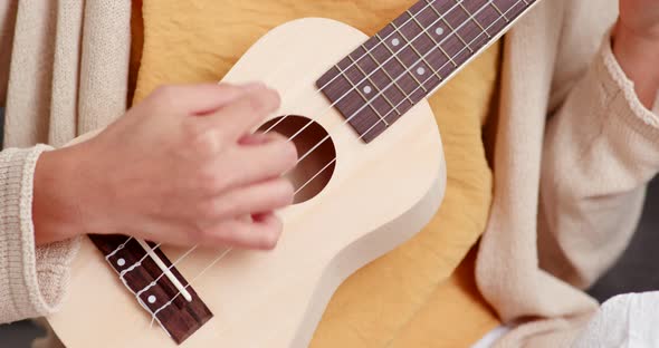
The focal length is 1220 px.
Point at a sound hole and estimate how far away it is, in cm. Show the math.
Location: (314, 157)
Edges: (294, 116), (320, 192)
Size in the image = √((320 - 294)² + (192 - 116)²) = 80 px
Actual size ≈ 4.7 cm
Depth = focal length × actual size / size in the image = 1220 × 4.7 / 80 = 71.7 cm
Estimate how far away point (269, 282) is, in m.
0.665
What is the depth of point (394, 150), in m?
0.689
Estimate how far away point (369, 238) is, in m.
0.680
